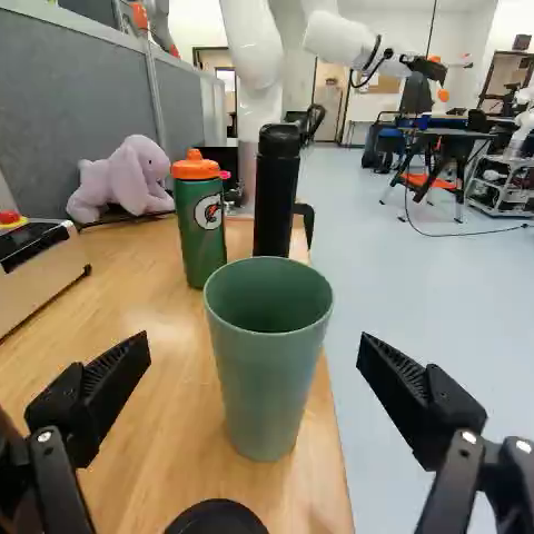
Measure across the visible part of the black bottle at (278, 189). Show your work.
True size ≈ 6.9 cm
Edge pixels: (256, 188), (296, 191)
Size in pixels = √((296 − 256)² + (191 − 188)²) = 40 px
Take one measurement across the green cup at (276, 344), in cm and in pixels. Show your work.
True size ≈ 16.1 cm
Edge pixels: (261, 258), (294, 441)
Size in pixels = √((294 − 261)² + (441 − 258)²) = 186 px
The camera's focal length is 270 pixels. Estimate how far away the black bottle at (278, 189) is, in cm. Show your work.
Distance from the camera = focal length × true size / size in pixels = 270 × 6.9 / 40 = 46.6 cm
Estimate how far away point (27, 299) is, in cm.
38.4
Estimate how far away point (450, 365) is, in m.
1.173
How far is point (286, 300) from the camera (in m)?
0.229
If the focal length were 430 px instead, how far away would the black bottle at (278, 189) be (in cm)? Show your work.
Distance from the camera = focal length × true size / size in pixels = 430 × 6.9 / 40 = 74.2 cm
